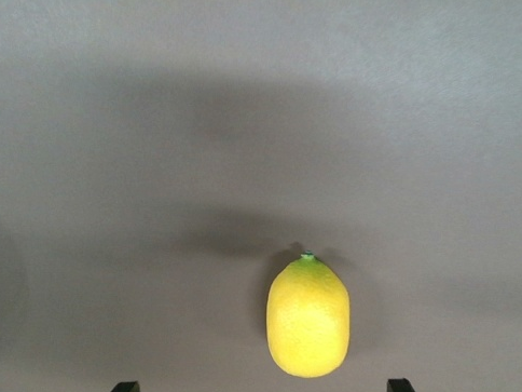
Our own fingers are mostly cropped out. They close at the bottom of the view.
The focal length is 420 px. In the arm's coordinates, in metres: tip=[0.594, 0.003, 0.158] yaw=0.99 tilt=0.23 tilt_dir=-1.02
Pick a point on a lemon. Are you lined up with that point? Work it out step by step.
Lemon: pixel (307, 307)
Where the gripper would land: (296, 244)
Gap right in the picture ≈ 0.011 m
Gap up in the picture ≈ -0.023 m
Picture right, in the arm's axes = (cos(yaw), sin(yaw)) = (cos(0.99), sin(0.99)) = (0.549, 0.836)
Picture up, in the arm's axes = (-sin(yaw), cos(yaw)) = (-0.836, 0.549)
Move = gap right × picture right + gap up × picture up = 0.011 × (0.549, 0.836) + (-0.023) × (-0.836, 0.549) = (0.025, -0.003) m
Target = tip + move = (0.594, 0.003) + (0.025, -0.003) = (0.619, 0.000) m
Distance to move = √(0.025² + (-0.003)²) = 0.025 m
Lined up (within 0.02 m)? 0.025 ≥ 0.02, so no
